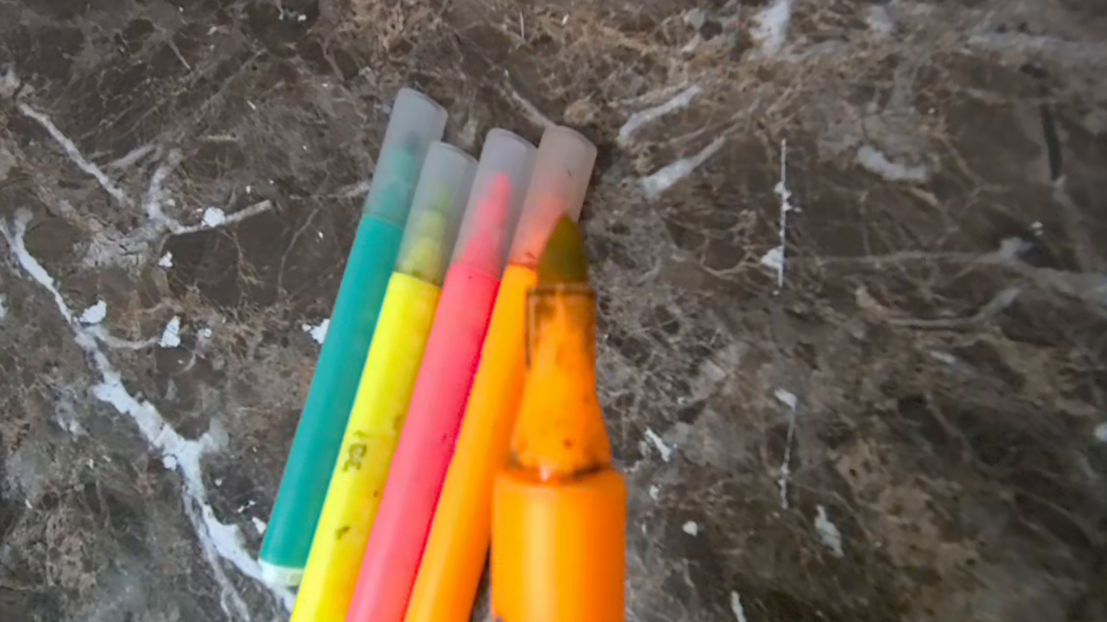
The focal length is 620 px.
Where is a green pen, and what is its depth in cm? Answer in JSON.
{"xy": [420, 118], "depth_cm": 18.0}
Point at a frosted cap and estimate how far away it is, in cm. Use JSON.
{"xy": [568, 152], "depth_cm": 16.0}
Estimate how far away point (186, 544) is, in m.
0.20
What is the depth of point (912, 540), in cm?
13.4
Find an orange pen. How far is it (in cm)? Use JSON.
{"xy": [562, 488], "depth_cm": 7.8}
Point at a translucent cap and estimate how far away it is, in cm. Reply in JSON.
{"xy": [444, 183], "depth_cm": 17.1}
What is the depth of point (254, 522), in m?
0.19
